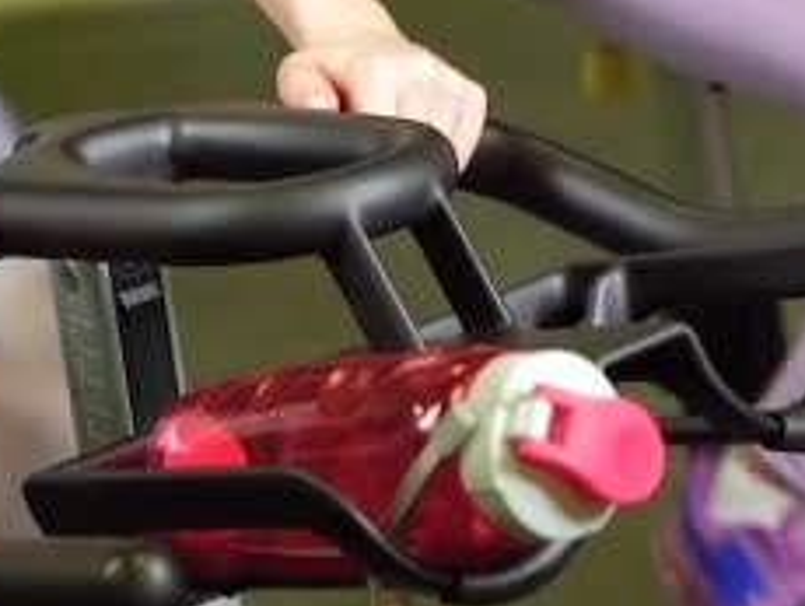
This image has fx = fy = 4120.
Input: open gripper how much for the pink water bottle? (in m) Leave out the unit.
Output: 0.07
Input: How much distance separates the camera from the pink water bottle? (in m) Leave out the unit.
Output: 1.44
